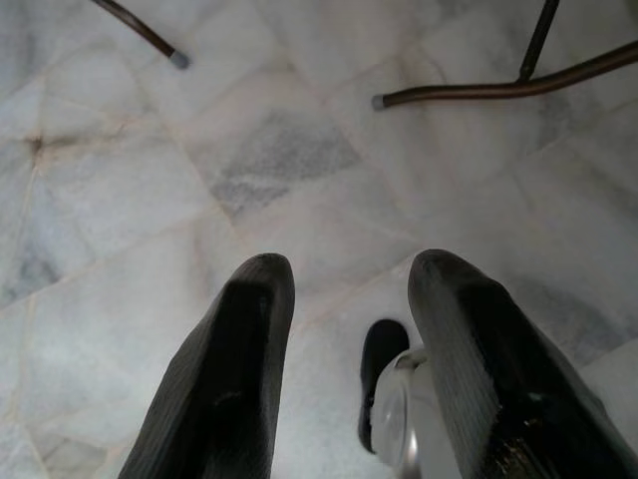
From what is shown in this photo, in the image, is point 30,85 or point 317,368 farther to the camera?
point 30,85

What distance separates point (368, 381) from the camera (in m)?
0.631

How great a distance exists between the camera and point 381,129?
737 millimetres

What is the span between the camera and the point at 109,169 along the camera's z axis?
0.761 metres

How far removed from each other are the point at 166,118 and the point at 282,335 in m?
0.785

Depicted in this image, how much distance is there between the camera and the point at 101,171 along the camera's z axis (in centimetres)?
76.2

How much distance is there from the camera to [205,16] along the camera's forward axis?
2.713ft

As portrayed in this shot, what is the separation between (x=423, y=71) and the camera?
2.543 ft

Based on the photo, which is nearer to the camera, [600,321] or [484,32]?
[600,321]

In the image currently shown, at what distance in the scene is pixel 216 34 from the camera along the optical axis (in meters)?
0.814

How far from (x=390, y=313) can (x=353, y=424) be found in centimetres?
18.5

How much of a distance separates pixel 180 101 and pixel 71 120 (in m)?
0.226

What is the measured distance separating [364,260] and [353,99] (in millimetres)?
305

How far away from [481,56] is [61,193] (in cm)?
85.4

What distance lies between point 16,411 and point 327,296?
0.567 metres

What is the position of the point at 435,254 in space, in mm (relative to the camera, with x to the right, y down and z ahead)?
(28, 4, 97)

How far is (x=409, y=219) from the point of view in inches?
27.49

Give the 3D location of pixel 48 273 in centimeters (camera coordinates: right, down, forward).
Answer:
(-49.1, 6.7, 72.9)

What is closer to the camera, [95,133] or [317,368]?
[317,368]

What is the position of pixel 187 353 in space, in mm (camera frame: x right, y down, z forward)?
(-22, 19, 66)

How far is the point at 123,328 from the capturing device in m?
0.699
